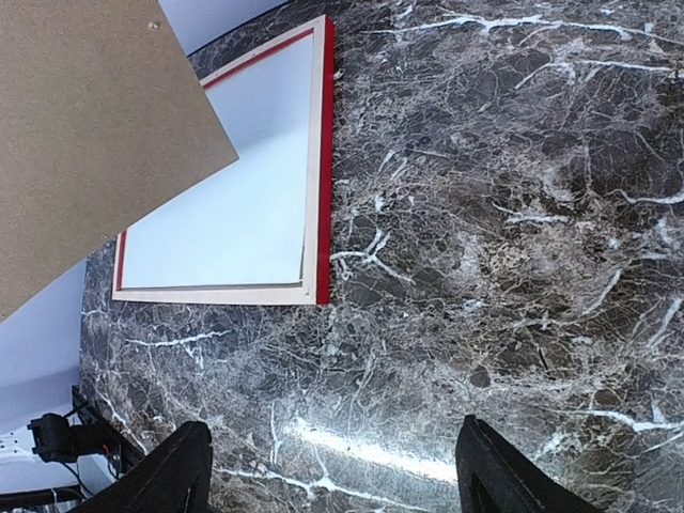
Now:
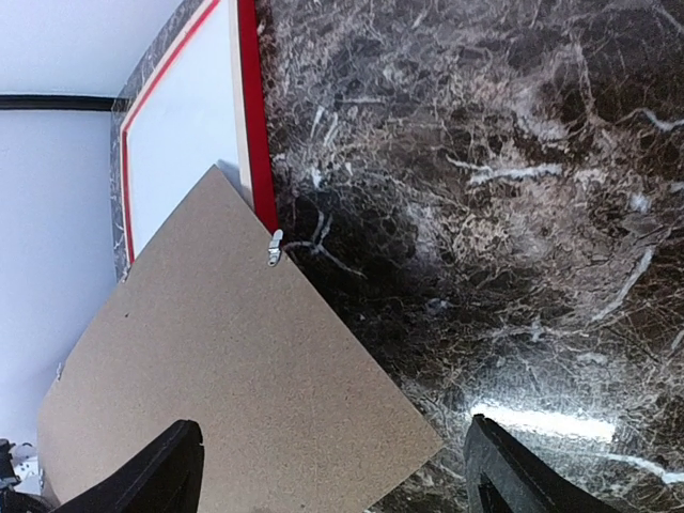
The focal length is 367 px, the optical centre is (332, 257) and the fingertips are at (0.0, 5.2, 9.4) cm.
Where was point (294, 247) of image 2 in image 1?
[345, 256]
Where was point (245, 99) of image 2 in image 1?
[321, 132]
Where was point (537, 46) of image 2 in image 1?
[561, 143]
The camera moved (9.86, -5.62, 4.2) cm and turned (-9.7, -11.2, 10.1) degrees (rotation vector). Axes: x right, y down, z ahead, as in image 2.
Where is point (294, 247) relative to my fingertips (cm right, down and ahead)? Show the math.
Same point in image 1: (345, 256)
Lens distortion: small
Corrected for the turn = (345, 256) rotated by (9.7, 11.2, -10.1) degrees = (413, 184)
Parallax in x = 413 - 294 = 119 px
Pixels from centre = 413 - 332 = 81 px
Depth = (focal length * move right - pixels from centre * move ahead) / parallax = (367 * 9.86 - 81 * 4.2) / 119 = (3618.62 - 340.2) / 119 = 3278.42 / 119 = 27.5 cm
Right of the camera = (x - centre x) * depth / focal length = (294 - 332) * 27.5 / 367 = -2.8 cm
Down from the camera = (y - centre y) * depth / focal length = (247 - 257) * 27.5 / 367 = -0.7 cm
Offset = (right, down, depth) - fingertips = (-2.8, -0.7, 27.5) - (0.0, 5.2, 9.4) = (-2.8, -5.9, 18.1) cm
Between the fingers? no
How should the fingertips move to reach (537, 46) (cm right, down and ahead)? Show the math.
Same point in image 1: (561, 143)
Lens distortion: too large to triangulate
Estimated depth ≈ 13.6 cm
Right of the camera ≈ 9.8 cm
Down from the camera ≈ -10.1 cm
Offset = (right, down, depth) - fingertips = (9.8, -10.1, 13.6) - (0.0, 5.2, 9.4) = (9.8, -15.3, 4.2) cm
Between the fingers? no
